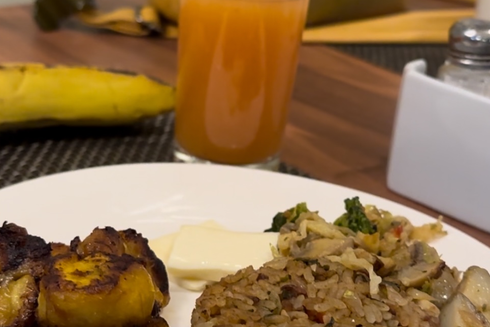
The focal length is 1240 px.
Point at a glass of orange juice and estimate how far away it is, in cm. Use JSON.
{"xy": [238, 37], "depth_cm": 64.5}
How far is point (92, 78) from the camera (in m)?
0.69
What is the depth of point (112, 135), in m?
0.72
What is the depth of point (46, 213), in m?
0.58
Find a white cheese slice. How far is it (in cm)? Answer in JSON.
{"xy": [217, 251], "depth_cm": 55.7}
